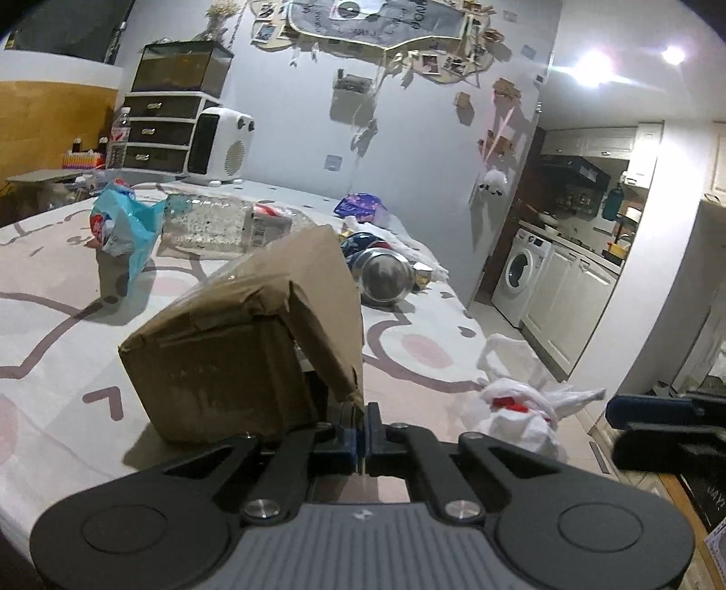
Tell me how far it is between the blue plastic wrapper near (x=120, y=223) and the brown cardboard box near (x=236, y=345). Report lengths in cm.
18.4
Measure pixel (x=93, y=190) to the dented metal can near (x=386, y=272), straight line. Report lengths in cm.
94.0
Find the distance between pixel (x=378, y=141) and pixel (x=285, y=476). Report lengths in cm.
122.9
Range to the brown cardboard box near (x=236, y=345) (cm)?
11.0
